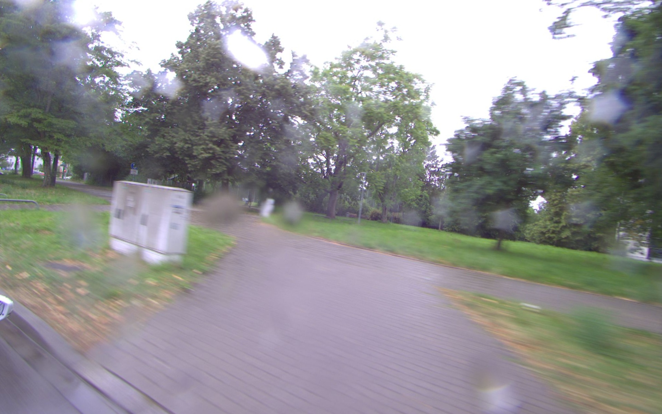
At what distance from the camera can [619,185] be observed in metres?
15.1

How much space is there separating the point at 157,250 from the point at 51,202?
12.8m

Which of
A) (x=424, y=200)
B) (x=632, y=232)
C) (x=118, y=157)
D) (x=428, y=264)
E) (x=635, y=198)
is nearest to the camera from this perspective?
(x=428, y=264)

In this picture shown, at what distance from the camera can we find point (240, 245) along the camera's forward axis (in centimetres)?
864

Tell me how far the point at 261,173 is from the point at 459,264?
18.0m

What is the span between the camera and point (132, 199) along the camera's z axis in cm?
639

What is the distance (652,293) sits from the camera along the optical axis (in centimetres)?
706

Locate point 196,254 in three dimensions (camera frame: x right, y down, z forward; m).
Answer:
(-2.63, 0.70, 6.56)

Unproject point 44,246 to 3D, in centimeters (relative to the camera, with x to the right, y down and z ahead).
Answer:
(-542, 55, 641)

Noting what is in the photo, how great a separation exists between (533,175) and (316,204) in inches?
1588

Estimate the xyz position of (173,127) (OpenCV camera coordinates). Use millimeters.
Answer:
(-10128, -5461, 21733)

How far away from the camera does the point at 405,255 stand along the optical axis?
31.9 ft

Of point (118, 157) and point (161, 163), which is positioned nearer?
point (161, 163)

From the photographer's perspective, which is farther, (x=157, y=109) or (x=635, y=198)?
(x=157, y=109)

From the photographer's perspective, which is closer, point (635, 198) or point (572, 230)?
point (635, 198)

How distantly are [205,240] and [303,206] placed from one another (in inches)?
1547

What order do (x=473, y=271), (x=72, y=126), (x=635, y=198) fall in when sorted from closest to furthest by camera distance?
(x=473, y=271) → (x=635, y=198) → (x=72, y=126)

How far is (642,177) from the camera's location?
47.3ft

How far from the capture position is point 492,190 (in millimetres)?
11994

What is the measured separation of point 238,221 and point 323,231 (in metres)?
4.37

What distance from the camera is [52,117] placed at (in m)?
19.3

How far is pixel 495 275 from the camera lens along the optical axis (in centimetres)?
820

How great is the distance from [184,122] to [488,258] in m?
21.2
